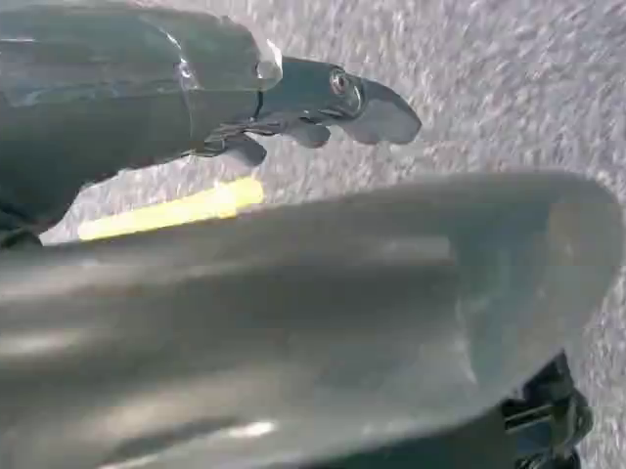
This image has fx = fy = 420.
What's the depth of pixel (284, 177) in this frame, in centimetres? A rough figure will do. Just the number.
70
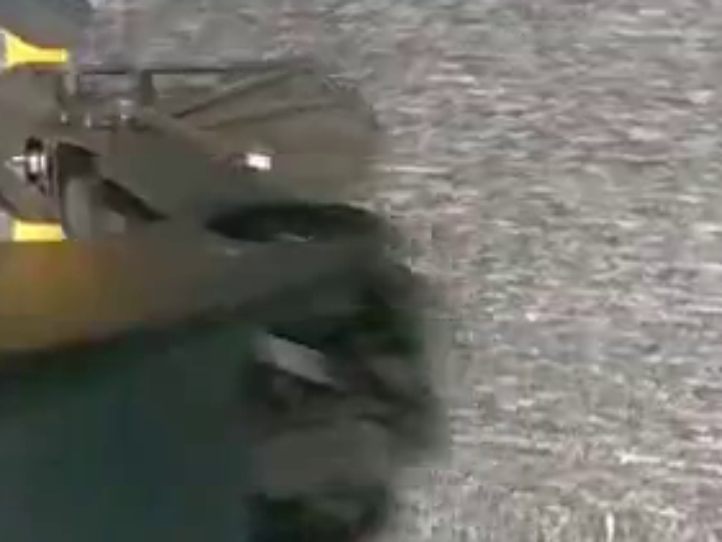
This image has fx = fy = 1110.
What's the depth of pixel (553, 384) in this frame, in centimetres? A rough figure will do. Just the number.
62
